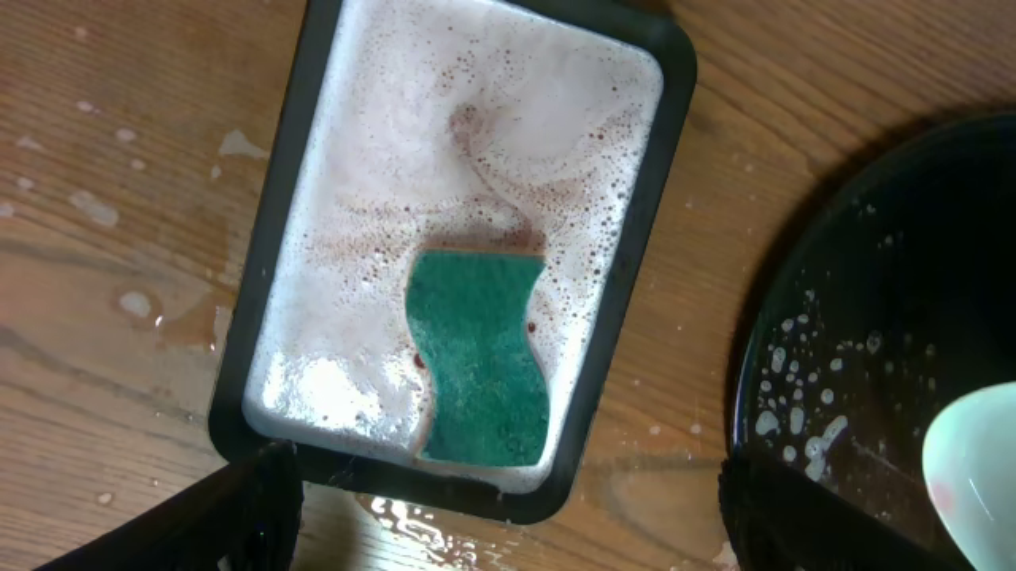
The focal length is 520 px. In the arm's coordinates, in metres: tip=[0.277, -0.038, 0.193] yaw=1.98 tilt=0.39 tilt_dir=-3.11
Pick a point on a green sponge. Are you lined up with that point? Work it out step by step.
Green sponge: pixel (470, 286)
Spot straight below the gripper: (459, 317)
Error right in the picture ≈ 0.007 m
Error up in the picture ≈ 0.016 m
Picture right, in the arm's axes = (cos(yaw), sin(yaw)) = (cos(1.98), sin(1.98)) = (-0.398, 0.917)
Picture up, in the arm's axes = (-sin(yaw), cos(yaw)) = (-0.917, -0.398)
Move = error right × picture right + error up × picture up = 0.007 × (-0.398, 0.917) + 0.016 × (-0.917, -0.398) = (-0.017, 0.000) m
Target = tip + move = (0.277, -0.038) + (-0.017, 0.000) = (0.260, -0.038) m
Length of the move = √((-0.017)² + 0.000²) = 0.017 m
Lined up (within 0.02 m)? 0.017 < 0.02, so yes
